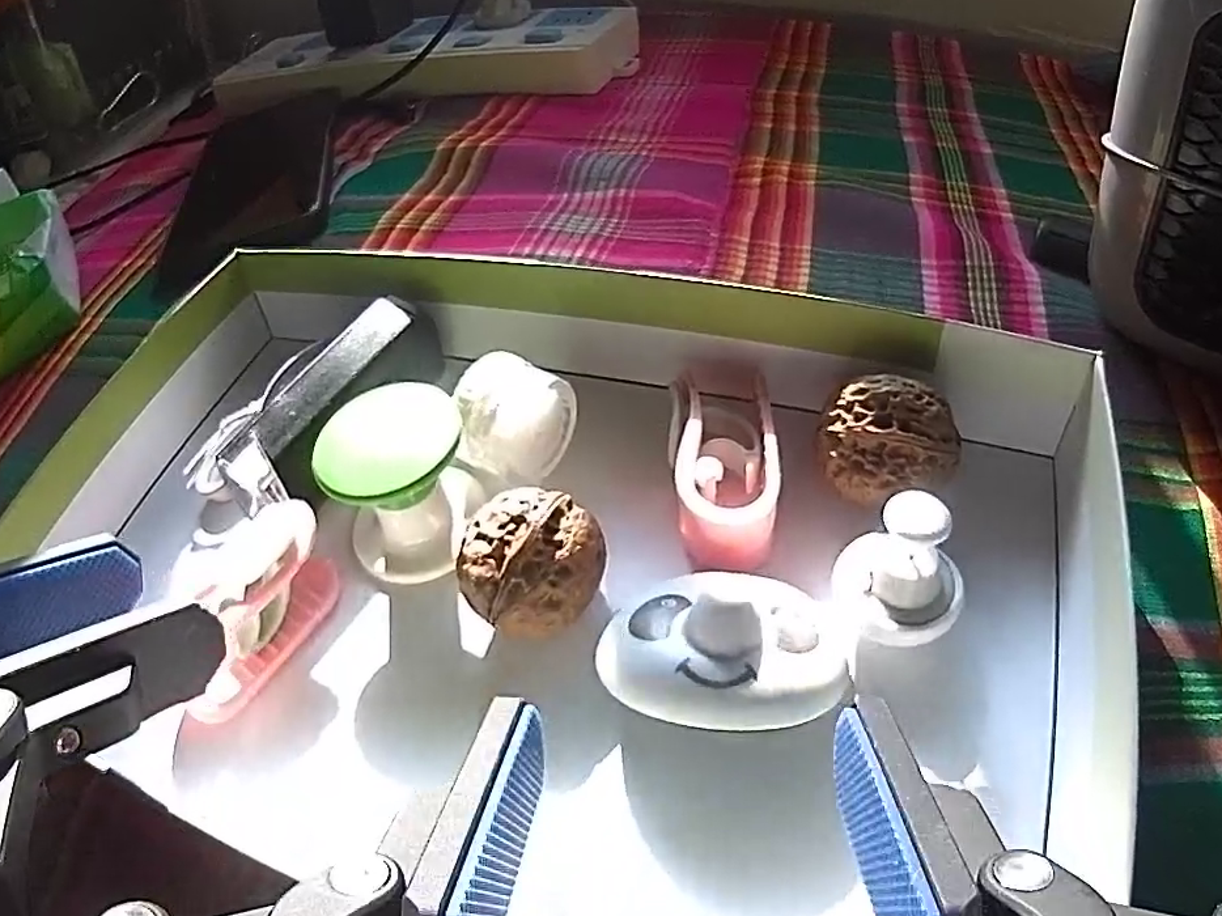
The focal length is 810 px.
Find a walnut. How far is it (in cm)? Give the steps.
Pixel: (886, 433)
Opposite edges: (816, 455), (952, 415)
Span in pixels = √((952 − 816)² + (455 − 415)²) = 142 px
Physical span ≈ 3.1 cm
Distance from the camera = focal length × physical span ÷ span in pixels = 810 × 3.1 ÷ 142 = 17.7 cm
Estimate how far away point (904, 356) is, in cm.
17.9
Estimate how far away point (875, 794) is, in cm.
9.5
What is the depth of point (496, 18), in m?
0.36
